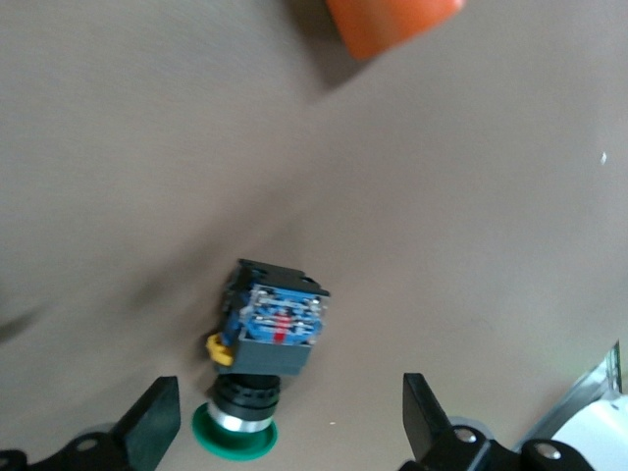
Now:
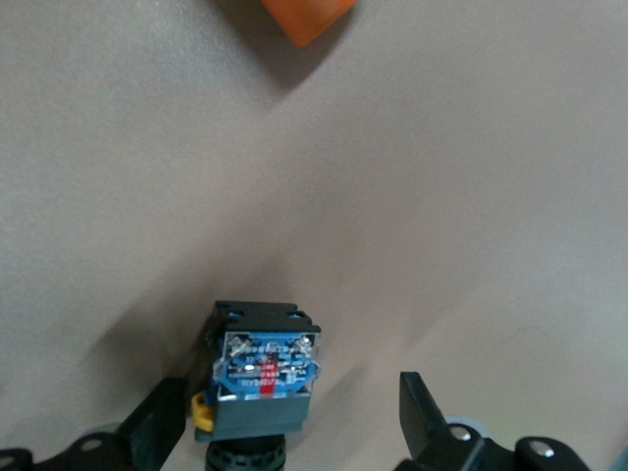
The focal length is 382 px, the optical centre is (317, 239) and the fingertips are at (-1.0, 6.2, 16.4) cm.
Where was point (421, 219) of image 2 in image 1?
[414, 215]
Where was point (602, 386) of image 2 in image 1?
[525, 377]
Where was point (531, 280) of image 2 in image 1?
[489, 281]
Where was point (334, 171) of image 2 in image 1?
[355, 163]
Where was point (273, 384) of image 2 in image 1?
[284, 334]
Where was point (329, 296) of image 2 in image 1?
[330, 269]
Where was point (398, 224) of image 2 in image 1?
[396, 216]
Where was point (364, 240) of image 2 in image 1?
[367, 226]
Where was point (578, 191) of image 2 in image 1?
[538, 213]
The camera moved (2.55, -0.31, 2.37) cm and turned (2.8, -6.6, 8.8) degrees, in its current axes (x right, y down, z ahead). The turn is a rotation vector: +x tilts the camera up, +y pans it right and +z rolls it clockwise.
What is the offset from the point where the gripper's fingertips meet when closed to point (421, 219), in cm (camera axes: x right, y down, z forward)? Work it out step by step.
In image 1: (414, 215)
Lens distortion: small
Corrected for the turn = (414, 215) rotated by (-2.8, 6.6, -8.8) degrees = (458, 215)
Shift in x = 458 − 421 = 37 px
Pixels from centre = 458 − 317 = 141 px
Depth = (focal length × move right − pixels from centre × move ahead) / shift = (382 × 2.55 − 141 × 2.37) / 37 = (974.1 − 334.17) / 37 = 639.93 / 37 = 17.3 cm
Right of the camera = (x − centre x) × depth / focal length = (421 − 317) × 17.3 / 382 = 4.7 cm
Down from the camera = (y − centre y) × depth / focal length = (219 − 239) × 17.3 / 382 = -0.9 cm
From the fingertips = (right, down, depth) − fingertips = (4.7, -0.9, 17.3) − (-1.0, 6.2, 16.4) = (5.7, -7.1, 0.9) cm
Would closing now pinch that exact spot? no
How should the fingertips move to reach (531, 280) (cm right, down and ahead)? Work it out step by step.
In image 1: (489, 281)
Lens distortion: small
Corrected for the turn = (489, 281) rotated by (-2.8, 6.6, -8.8) degrees = (552, 271)
Shift in x = 552 − 531 = 21 px
Pixels from centre = 552 − 317 = 235 px
Depth = (focal length × move right − pixels from centre × move ahead) / shift = (382 × 2.55 − 235 × 2.37) / 21 = (974.1 − 556.95) / 21 = 417.15 / 21 = 19.9 cm
Right of the camera ≈ 11.3 cm
Down from the camera ≈ 2.1 cm
From the fingertips = (right, down, depth) − fingertips = (11.3, 2.1, 19.9) − (-1.0, 6.2, 16.4) = (12.3, -4.1, 3.5) cm
Would closing now pinch that exact spot? no
